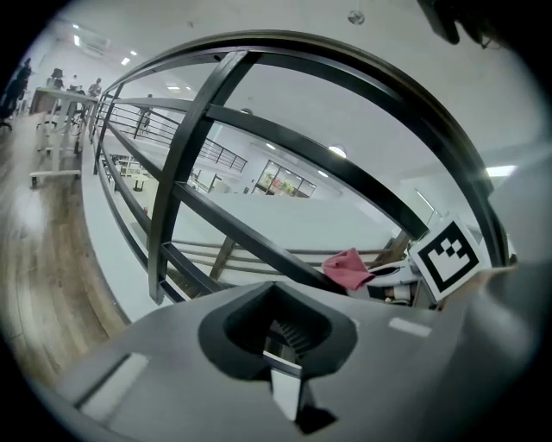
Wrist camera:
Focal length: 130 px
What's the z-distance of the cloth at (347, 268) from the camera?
0.19 m
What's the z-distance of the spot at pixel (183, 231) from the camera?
2.10 m
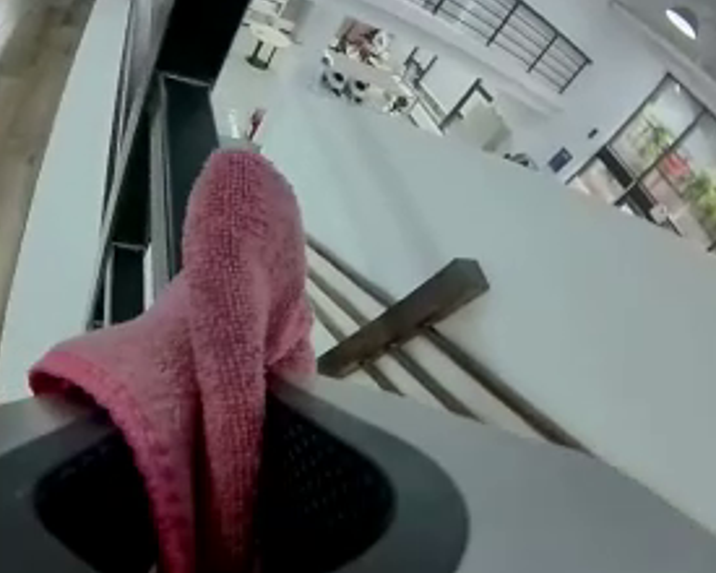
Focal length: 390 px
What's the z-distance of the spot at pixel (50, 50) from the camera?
0.80 m
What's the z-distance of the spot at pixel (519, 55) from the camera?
5.56 m
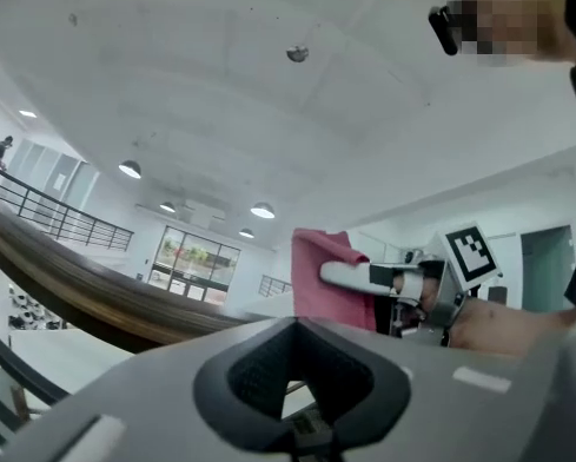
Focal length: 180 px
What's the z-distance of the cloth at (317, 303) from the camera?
0.20 m
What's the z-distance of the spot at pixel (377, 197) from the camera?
2.16 m
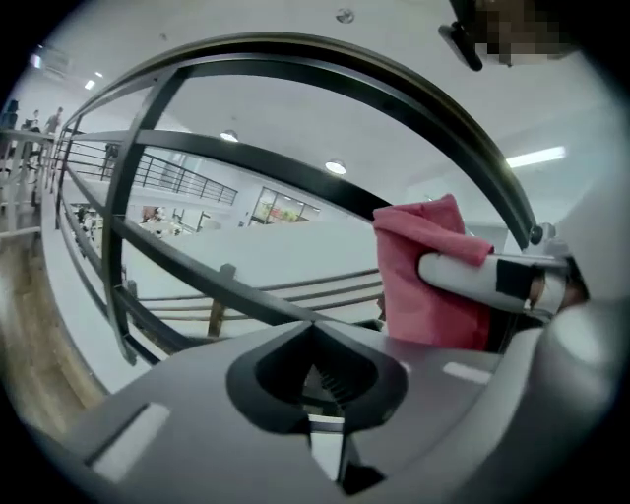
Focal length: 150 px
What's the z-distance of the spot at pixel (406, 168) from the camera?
2.20 m
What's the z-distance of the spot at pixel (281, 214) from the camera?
7.35 m
